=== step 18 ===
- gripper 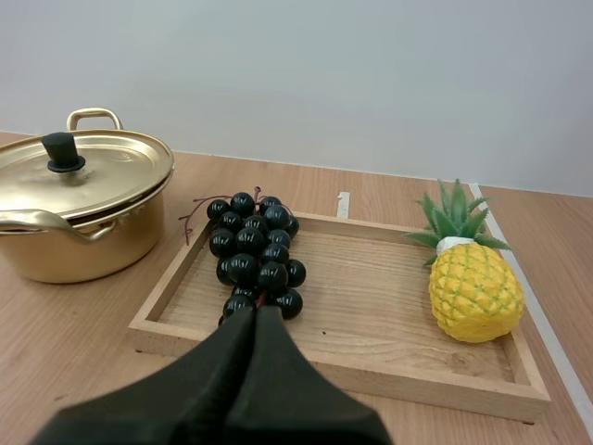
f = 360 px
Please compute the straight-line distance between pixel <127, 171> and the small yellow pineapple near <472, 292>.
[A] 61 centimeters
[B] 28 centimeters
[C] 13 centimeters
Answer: [B] 28 centimeters
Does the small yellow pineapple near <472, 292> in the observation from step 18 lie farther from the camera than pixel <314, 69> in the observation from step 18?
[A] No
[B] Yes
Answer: [A] No
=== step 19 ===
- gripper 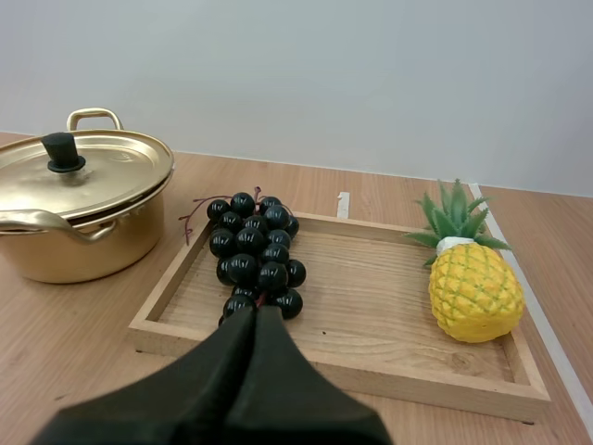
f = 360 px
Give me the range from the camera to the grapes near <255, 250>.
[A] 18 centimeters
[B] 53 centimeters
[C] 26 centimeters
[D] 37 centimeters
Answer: [C] 26 centimeters
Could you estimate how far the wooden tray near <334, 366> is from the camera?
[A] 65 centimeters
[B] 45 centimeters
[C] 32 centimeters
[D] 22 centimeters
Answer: [D] 22 centimeters
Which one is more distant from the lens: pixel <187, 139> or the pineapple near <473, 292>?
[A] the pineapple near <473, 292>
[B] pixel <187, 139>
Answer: [B] pixel <187, 139>
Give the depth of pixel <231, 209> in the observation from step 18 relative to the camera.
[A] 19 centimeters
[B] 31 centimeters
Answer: [B] 31 centimeters
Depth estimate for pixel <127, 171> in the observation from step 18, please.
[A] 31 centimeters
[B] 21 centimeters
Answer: [A] 31 centimeters
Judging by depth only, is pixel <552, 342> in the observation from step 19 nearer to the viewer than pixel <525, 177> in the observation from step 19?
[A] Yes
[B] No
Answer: [A] Yes
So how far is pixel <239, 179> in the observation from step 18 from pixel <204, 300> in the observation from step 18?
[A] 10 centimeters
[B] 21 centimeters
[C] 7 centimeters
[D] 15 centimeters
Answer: [B] 21 centimeters
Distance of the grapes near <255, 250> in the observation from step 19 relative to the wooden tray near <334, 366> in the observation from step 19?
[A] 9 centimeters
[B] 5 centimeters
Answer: [A] 9 centimeters
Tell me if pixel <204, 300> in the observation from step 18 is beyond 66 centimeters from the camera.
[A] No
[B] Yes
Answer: [A] No
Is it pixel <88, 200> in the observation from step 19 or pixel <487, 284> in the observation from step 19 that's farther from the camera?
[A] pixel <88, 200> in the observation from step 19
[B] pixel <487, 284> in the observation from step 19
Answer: [A] pixel <88, 200> in the observation from step 19
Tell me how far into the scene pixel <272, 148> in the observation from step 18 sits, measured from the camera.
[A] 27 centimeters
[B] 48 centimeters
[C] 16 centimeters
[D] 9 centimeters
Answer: [B] 48 centimeters
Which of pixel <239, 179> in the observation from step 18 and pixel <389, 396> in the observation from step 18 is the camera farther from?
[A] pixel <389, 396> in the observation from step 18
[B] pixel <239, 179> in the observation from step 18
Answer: [B] pixel <239, 179> in the observation from step 18
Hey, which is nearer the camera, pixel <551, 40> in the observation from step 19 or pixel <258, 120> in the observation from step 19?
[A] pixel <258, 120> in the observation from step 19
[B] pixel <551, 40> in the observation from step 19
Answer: [B] pixel <551, 40> in the observation from step 19
